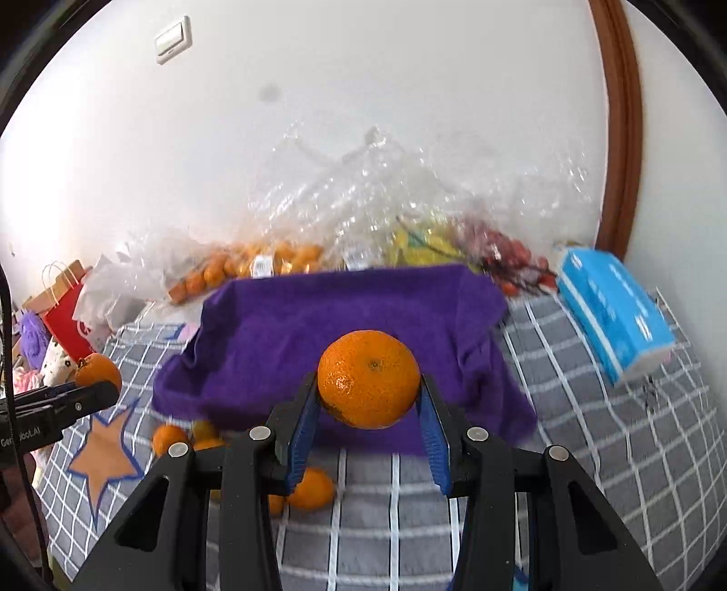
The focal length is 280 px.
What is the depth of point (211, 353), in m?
0.301
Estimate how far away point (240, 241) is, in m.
0.436
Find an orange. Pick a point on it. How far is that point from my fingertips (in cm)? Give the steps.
Where the fingertips would meet: at (371, 386), depth ≈ 12.9 cm
Orange: at (369, 378), depth ≈ 10.1 cm
Ahead = object depth − fingertip depth = 10.1 − 12.9 = -2.8 cm
Right of the fingertips ≈ -0.1 cm
Down from the fingertips ≈ -1.1 cm
Distance = √(ahead² + right² + down²) = √((-2.8)² + (-0.1)² + (-1.1)²) = 3.0 cm
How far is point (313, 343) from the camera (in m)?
0.307
